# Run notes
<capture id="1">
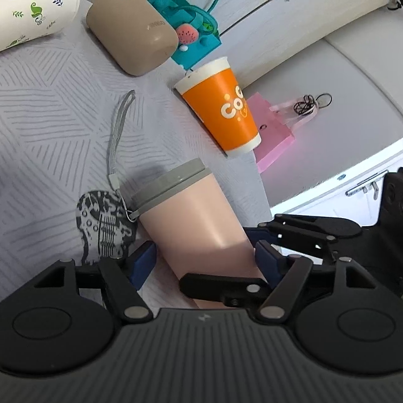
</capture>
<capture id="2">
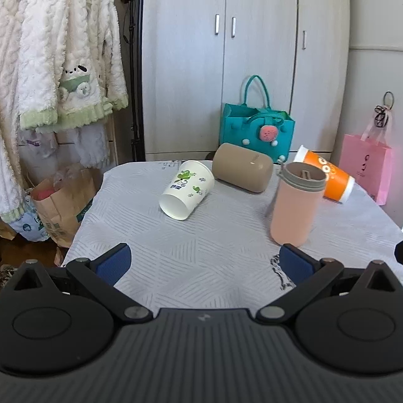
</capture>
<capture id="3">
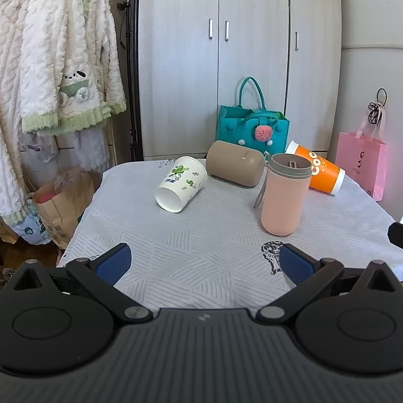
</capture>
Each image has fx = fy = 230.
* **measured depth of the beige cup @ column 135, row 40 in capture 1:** 196 mm
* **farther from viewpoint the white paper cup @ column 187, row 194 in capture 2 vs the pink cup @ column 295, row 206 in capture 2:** the white paper cup
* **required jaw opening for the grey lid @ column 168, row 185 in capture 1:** 14 mm
